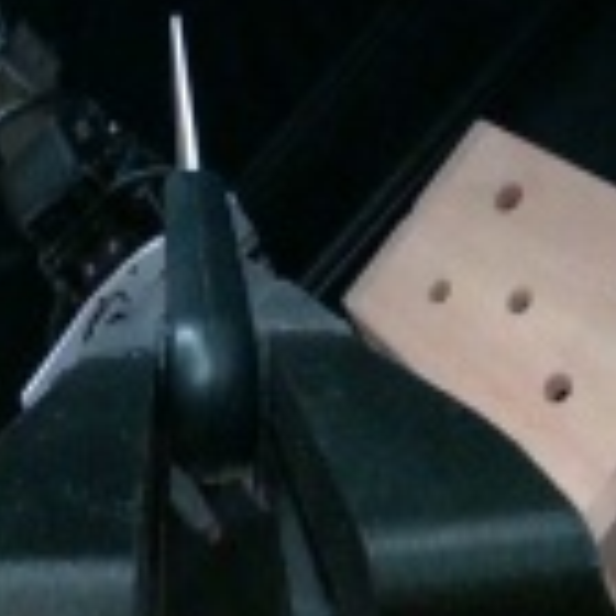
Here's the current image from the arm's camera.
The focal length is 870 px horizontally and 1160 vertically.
- farther from lens, the point at (602, 250) or the point at (134, 382): point at (602, 250)
- farther from lens, the point at (585, 189) or the point at (250, 112): point at (250, 112)
- farther from lens, the point at (255, 382) or the point at (525, 552): point at (255, 382)
- dist the point at (250, 112) to the point at (134, 382) (cm): 80.1
- distance from camera to the point at (310, 409) (cm): 9.8
- distance the point at (585, 189) to the point at (602, 250) (cm): 3.6
